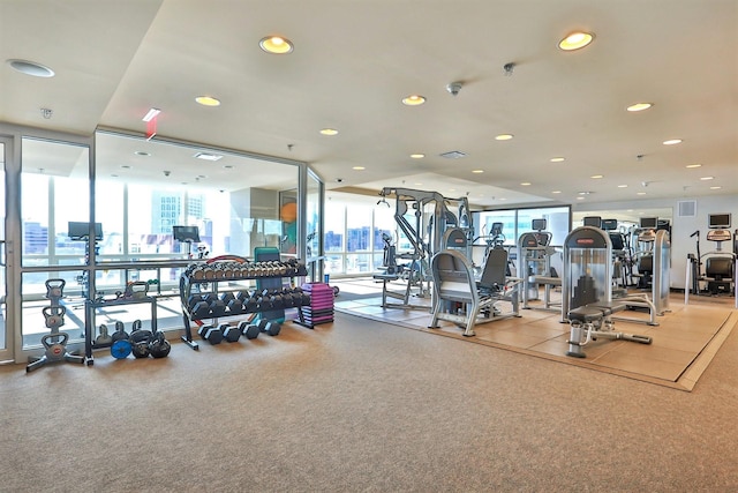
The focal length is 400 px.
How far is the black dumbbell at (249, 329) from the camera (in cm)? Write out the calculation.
Endpoints: (239, 330), (260, 330)
Actual span ≈ 25.1 cm
Span in pixels = 260 - 239 = 21 px
Depth = focal length · actual span / span in pixels = 400 · 25.1 / 21 = 478.1 cm
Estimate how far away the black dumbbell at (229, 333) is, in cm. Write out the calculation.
Endpoints: (221, 333), (241, 333)
Actual span ≈ 23.1 cm
Span in pixels = 241 - 221 = 20 px
Depth = focal length · actual span / span in pixels = 400 · 23.1 / 20 = 462.0 cm
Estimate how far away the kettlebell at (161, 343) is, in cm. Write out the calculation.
Endpoints: (159, 330), (159, 358)
Actual span ≈ 27.7 cm
Span in pixels = 358 - 330 = 28 px
Depth = focal length · actual span / span in pixels = 400 · 27.7 / 28 = 395.7 cm
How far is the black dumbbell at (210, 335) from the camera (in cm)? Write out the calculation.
Endpoints: (198, 334), (222, 334)
Actual span ≈ 27.1 cm
Span in pixels = 222 - 198 = 24 px
Depth = focal length · actual span / span in pixels = 400 · 27.1 / 24 = 451.7 cm
